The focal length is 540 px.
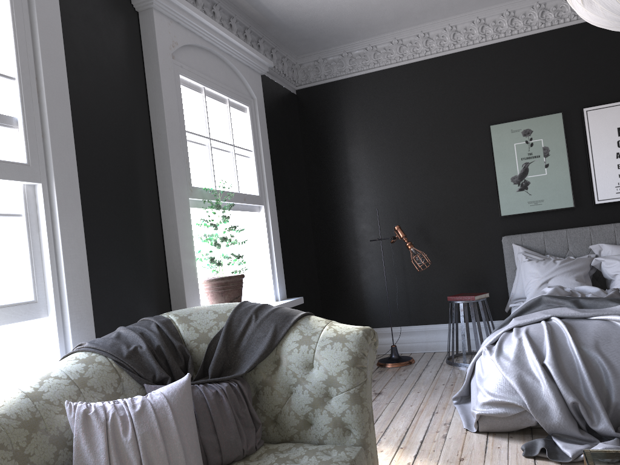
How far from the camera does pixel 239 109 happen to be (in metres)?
5.28

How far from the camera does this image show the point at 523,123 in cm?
607

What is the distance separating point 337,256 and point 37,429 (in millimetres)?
5121

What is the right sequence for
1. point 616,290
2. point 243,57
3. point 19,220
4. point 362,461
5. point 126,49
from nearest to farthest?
point 362,461 → point 19,220 → point 126,49 → point 616,290 → point 243,57

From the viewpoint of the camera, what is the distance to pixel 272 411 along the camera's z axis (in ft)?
9.00

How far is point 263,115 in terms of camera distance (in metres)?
5.67

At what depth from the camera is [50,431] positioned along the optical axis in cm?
207

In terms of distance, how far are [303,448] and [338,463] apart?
235mm

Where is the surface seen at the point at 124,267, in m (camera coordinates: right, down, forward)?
(-1.24, 0.16, 3.58)

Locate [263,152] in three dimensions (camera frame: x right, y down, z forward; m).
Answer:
(-0.48, -0.93, 5.55)

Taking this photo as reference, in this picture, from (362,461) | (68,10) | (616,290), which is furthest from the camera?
(616,290)

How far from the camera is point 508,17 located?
608 cm

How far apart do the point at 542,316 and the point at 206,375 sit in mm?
2497

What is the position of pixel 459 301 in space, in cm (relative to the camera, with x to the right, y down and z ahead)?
(159, 62, 570)

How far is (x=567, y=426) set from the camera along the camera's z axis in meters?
3.24

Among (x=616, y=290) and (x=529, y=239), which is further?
(x=529, y=239)

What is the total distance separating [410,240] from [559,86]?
7.83 ft

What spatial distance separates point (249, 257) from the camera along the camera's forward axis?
5.65m

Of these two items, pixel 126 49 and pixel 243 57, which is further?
pixel 243 57

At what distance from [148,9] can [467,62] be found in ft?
12.6

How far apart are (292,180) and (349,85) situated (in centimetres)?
145

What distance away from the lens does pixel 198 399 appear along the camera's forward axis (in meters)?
2.47

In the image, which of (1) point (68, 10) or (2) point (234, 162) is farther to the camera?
(2) point (234, 162)
